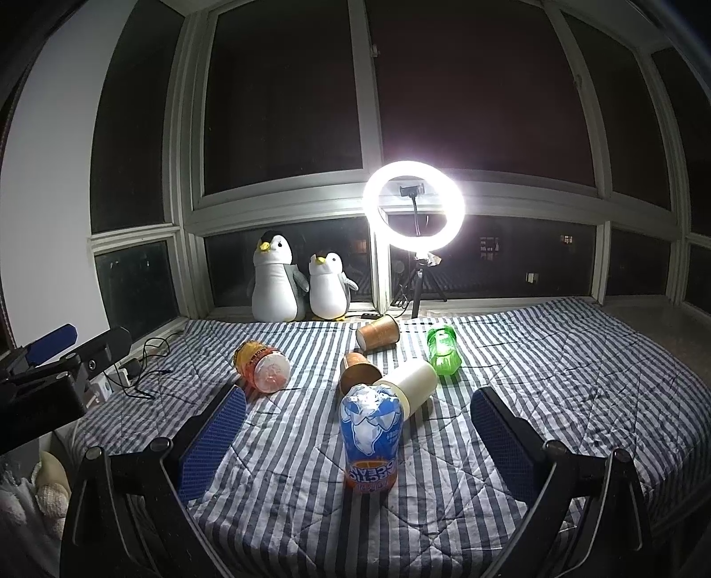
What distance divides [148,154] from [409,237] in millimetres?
993

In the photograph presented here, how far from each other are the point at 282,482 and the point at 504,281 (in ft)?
3.024

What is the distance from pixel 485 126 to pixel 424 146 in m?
0.244

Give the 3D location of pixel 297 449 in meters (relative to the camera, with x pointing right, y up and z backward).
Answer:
(-0.086, -0.203, -0.352)

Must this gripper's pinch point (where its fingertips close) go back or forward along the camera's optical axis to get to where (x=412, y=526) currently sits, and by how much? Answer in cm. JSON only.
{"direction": "forward", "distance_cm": 9.7}

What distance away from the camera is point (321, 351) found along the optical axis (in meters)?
0.656

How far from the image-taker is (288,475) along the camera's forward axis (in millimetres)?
302

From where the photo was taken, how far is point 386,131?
750 mm

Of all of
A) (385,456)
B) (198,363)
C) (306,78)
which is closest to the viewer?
(385,456)

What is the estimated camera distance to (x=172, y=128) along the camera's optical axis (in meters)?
0.709

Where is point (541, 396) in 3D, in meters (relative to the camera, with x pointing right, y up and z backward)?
(0.333, -0.159, -0.394)

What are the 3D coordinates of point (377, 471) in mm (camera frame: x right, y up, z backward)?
(22, -183, -268)

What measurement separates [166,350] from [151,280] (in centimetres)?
30.7

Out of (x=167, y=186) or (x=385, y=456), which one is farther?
(x=167, y=186)

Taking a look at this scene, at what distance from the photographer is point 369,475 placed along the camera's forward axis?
0.269 metres

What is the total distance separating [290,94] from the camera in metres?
0.719

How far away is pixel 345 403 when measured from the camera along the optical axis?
0.266m

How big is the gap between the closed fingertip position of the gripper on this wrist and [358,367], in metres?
0.324

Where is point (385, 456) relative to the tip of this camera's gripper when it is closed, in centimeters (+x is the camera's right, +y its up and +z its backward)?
(2.9, -12.1, -13.3)

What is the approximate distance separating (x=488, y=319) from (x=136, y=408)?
3.040ft

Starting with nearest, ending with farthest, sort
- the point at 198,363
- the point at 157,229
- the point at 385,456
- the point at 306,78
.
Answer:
the point at 385,456, the point at 198,363, the point at 306,78, the point at 157,229

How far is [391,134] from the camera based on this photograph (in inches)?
29.60

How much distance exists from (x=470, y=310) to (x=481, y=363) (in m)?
0.364

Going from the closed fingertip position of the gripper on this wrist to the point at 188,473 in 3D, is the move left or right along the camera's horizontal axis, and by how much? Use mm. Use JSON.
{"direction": "left", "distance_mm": 53}

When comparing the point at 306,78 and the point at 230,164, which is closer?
the point at 306,78

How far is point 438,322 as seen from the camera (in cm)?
74.9

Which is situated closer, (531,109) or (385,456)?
(385,456)
